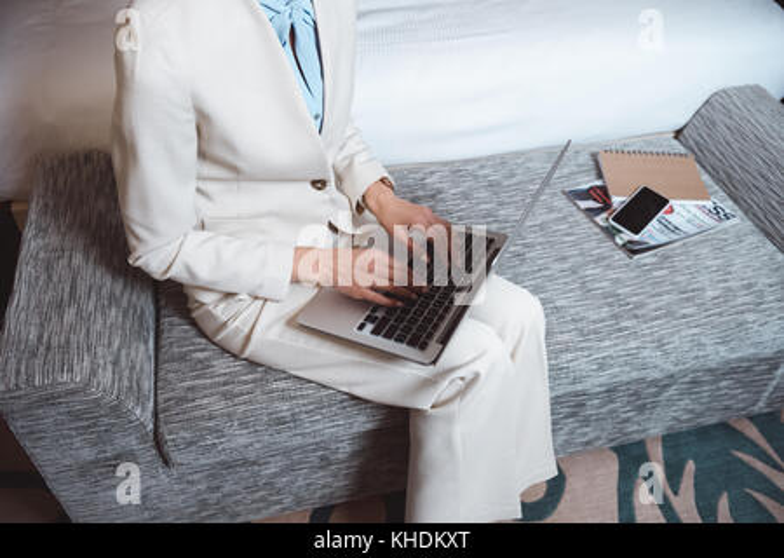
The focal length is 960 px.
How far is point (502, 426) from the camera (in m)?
1.493
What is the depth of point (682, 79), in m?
1.965
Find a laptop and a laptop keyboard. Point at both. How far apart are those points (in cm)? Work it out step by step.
Laptop: at (422, 313), depth ~ 146.0 cm
Laptop keyboard: at (417, 311), depth ~ 146.3 cm
Offset in the image plane ~ 0.8 cm
Depth offset = 146.3 - 146.0 = 0.3 cm
Distance = sqrt(offset in the image plane**2 + depth offset**2) = sqrt(0.8**2 + 0.3**2) = 0.9 cm
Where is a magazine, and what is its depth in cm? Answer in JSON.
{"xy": [659, 227], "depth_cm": 177.3}
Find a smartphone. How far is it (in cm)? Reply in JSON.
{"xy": [638, 211], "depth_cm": 178.7}
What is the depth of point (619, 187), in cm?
184.9
